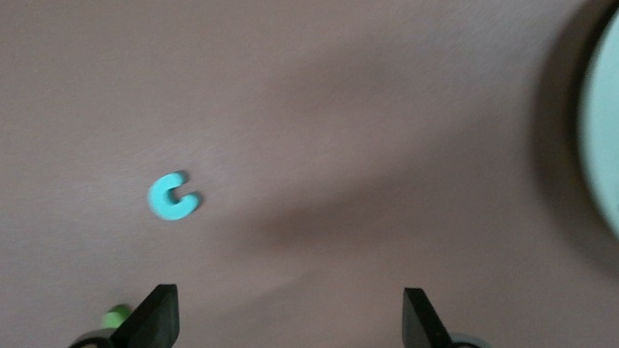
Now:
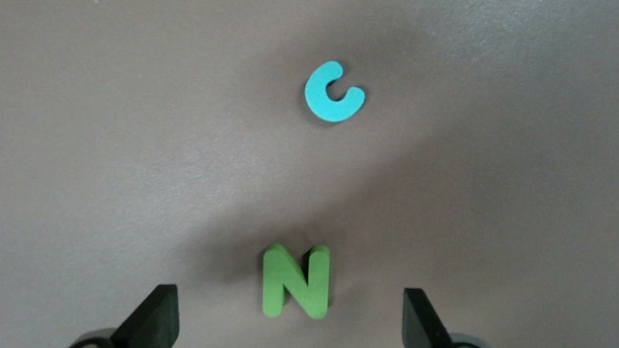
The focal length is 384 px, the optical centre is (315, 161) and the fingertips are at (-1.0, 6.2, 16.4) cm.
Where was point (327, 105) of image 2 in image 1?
[166, 207]
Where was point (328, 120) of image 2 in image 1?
[167, 218]
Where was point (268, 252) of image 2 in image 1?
[110, 312]
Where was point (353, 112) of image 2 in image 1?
[189, 212]
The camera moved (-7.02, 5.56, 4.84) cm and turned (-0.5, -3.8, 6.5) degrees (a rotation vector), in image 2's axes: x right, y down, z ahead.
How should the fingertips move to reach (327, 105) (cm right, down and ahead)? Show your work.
In image 1: (166, 207)
Lens distortion: small
Without the rotation = (166, 207) rotated by (0.5, 3.8, -6.5) degrees = (200, 217)
Parallax in x = 200 − 327 = -127 px
Pixels from centre = 200 − 315 = -115 px
Depth = (focal length × move right − pixels from centre × move ahead) ÷ parallax = (384 × (-7.02) − (-115) × 4.84) ÷ (-127) = (-2695.68 − (-556.6)) ÷ (-127) = -2139.08 ÷ (-127) = 16.8 cm
Right of the camera = (x − centre x) × depth ÷ focal length = (327 − 315) × 16.8 ÷ 384 = 0.5 cm
Down from the camera = (y − centre y) × depth ÷ focal length = (105 − 161) × 16.8 ÷ 384 = -2.5 cm
Offset = (right, down, depth) − fingertips = (0.5, -2.5, 16.8) − (-1.0, 6.2, 16.4) = (1.5, -8.7, 0.4) cm
If I closed now, would that point be between the fingertips? no
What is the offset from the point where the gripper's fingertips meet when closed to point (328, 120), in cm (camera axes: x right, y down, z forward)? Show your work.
In image 1: (167, 218)
Lens distortion: small
Without the rotation = (167, 218) rotated by (0.5, 3.8, -6.5) degrees = (203, 228)
Parallax in x = 203 − 328 = -125 px
Pixels from centre = 203 − 315 = -112 px
Depth = (focal length × move right − pixels from centre × move ahead) ÷ parallax = (384 × (-7.02) − (-112) × 4.84) ÷ (-125) = (-2695.68 − (-542.08)) ÷ (-125) = -2153.6 ÷ (-125) = 17.2 cm
Right of the camera = (x − centre x) × depth ÷ focal length = (328 − 315) × 17.2 ÷ 384 = 0.6 cm
Down from the camera = (y − centre y) × depth ÷ focal length = (120 − 161) × 17.2 ÷ 384 = -1.8 cm
Offset = (right, down, depth) − fingertips = (0.6, -1.8, 17.2) − (-1.0, 6.2, 16.4) = (1.6, -8.0, 0.8) cm
If I closed now, would that point be between the fingertips? no
